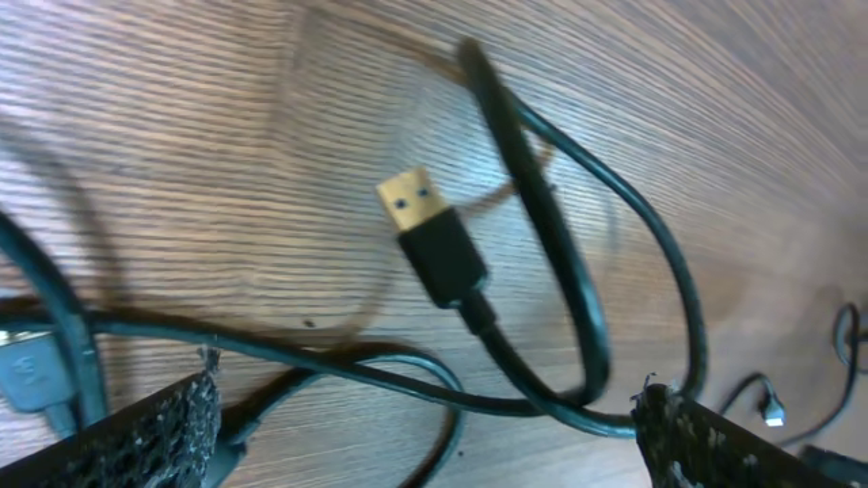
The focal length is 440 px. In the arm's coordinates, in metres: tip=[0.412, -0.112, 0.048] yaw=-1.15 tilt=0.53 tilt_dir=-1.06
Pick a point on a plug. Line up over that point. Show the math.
Plug: pixel (37, 387)
Where the gripper would land: (338, 283)
Error right in the picture ≈ -0.078 m
Error up in the picture ≈ -0.005 m
Picture right, in the arm's axes = (cos(yaw), sin(yaw)) = (cos(-1.15), sin(-1.15)) = (0.408, -0.913)
Picture up, in the arm's axes = (-sin(yaw), cos(yaw)) = (0.913, 0.408)
Move = error right × picture right + error up × picture up = -0.078 × (0.408, -0.913) + (-0.005) × (0.913, 0.408) = (-0.036, 0.069) m
Target = tip + move = (0.412, -0.112) + (-0.036, 0.069) = (0.376, -0.043) m
Length of the move = √((-0.036)² + 0.069²) = 0.078 m
Lined up already (within 0.02 m)? 0.078 ≥ 0.02, so no
